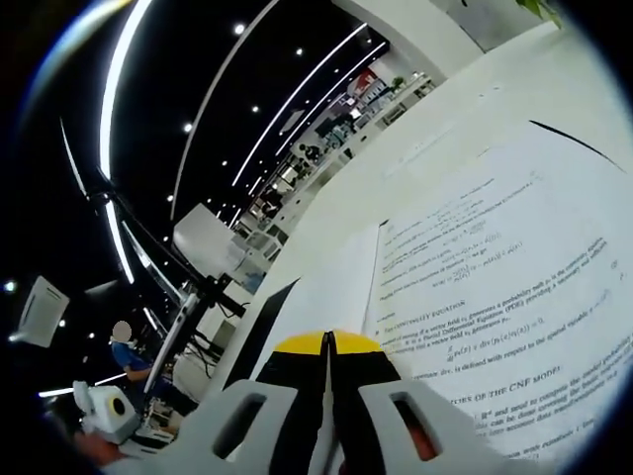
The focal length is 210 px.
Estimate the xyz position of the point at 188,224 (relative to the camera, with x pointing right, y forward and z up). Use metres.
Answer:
(-3.044, 3.949, 0.410)

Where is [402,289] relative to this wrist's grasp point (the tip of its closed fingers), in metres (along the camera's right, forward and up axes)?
(0.050, 0.011, 0.029)

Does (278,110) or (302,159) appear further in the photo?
(302,159)

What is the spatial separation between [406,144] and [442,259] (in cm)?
37.8

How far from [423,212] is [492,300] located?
0.116 m

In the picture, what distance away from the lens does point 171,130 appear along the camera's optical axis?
2.073m

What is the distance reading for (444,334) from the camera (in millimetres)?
86

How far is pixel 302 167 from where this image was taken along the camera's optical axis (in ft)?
17.296

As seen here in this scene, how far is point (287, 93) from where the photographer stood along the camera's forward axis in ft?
12.391

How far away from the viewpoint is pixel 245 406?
0.047 m

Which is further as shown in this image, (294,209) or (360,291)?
(294,209)

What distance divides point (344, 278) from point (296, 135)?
6104 mm

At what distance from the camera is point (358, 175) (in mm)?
573

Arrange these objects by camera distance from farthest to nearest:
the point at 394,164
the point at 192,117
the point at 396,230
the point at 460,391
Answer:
the point at 192,117, the point at 394,164, the point at 396,230, the point at 460,391

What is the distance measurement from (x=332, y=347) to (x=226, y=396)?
0.061 meters

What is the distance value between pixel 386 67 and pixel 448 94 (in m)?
6.917

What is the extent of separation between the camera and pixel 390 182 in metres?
0.327

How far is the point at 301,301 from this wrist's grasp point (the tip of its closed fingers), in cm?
15.4

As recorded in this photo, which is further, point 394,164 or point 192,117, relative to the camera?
point 192,117

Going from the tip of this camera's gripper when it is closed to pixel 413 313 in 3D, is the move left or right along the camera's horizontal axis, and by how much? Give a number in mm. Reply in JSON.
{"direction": "right", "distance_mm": 50}

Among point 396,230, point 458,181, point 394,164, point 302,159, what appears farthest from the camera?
point 302,159

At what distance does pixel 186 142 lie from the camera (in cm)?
248.6

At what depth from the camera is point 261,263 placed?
3414mm

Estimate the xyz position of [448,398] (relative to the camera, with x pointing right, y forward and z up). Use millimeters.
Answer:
(53, 59, -67)

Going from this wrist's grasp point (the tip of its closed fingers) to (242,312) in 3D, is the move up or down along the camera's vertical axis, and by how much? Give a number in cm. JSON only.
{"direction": "down", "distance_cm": 14.4}

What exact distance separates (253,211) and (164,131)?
3.161m

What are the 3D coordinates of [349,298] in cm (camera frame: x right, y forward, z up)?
(2.3, 18.6, -5.1)
